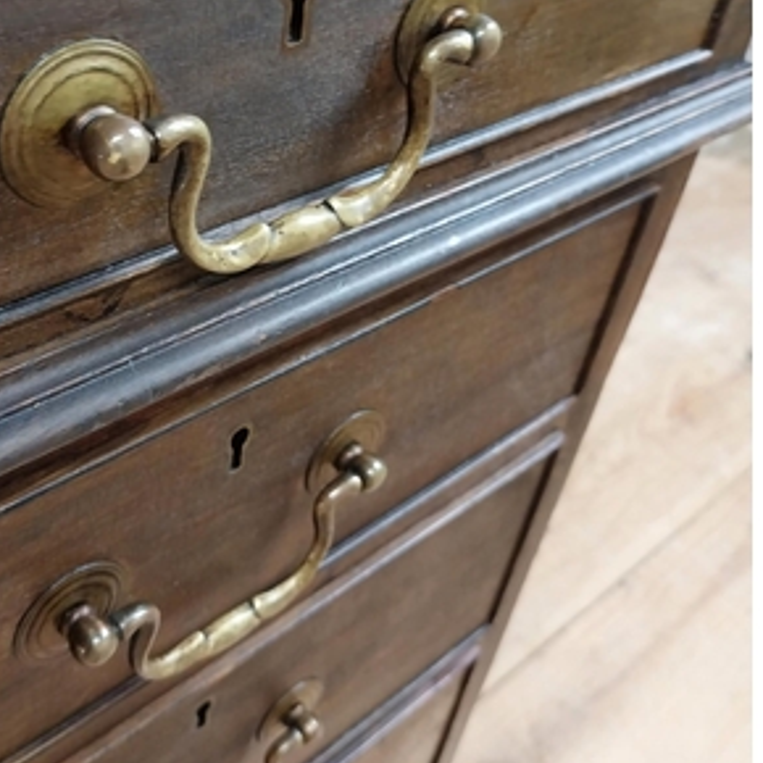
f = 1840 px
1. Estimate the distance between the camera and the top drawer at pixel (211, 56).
42.1 centimetres
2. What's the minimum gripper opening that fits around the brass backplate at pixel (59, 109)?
3.8 centimetres
